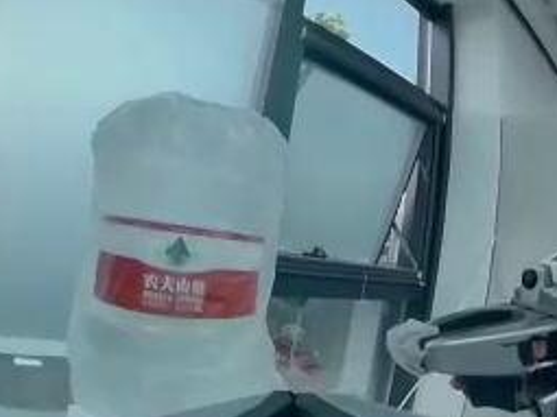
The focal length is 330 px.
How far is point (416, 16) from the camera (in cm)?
153.0
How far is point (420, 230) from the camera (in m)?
1.471
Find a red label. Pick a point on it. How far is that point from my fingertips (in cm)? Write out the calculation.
Where the fingertips would meet: pixel (313, 387), depth ≈ 11.0 cm
Red label: pixel (127, 284), depth ≈ 33.5 cm
Ahead = object depth − fingertip depth = 33.5 − 11.0 = 22.5 cm
Right of the fingertips ≈ -18.5 cm
Down from the fingertips ≈ 0.0 cm
Distance = √(ahead² + right² + down²) = √(22.5² + (-18.5)² + 0.0²) = 29.1 cm
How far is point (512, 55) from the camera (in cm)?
138.5
